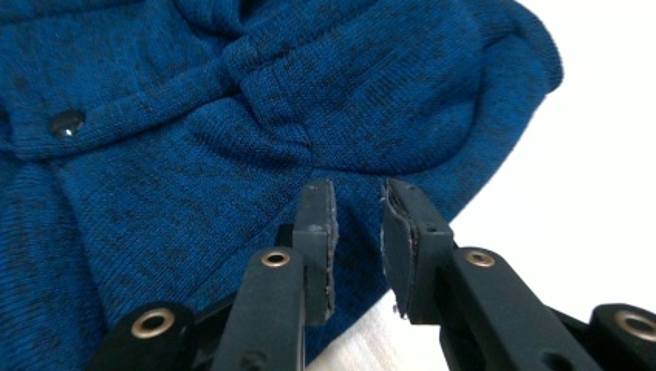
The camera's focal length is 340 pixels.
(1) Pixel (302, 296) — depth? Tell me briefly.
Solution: About 6.1 cm from the camera.
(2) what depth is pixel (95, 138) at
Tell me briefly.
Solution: Close to 11.9 cm.
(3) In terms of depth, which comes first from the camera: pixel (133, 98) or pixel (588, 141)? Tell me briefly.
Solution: Should be pixel (133, 98).
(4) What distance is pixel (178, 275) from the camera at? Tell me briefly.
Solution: Maybe 10.6 cm.
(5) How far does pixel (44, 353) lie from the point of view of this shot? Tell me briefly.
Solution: Looks like 9.2 cm.
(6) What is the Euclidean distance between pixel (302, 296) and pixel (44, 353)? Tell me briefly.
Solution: Roughly 8.4 cm.
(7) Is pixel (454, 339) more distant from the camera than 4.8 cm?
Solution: yes
